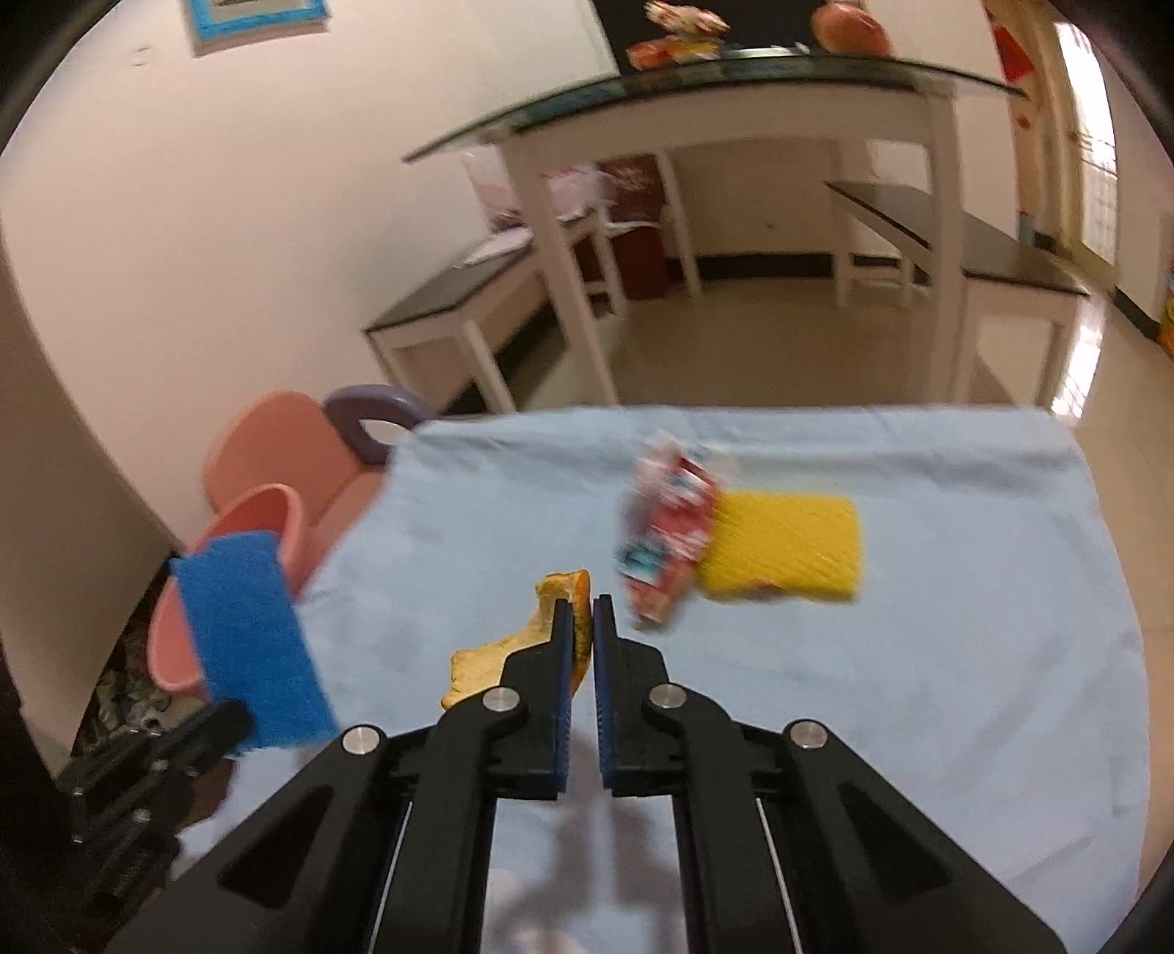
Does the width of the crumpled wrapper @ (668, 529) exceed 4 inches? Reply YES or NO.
NO
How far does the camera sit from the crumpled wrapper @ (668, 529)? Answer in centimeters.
20.4 centimeters
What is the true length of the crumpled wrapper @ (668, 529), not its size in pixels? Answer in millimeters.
86 millimeters
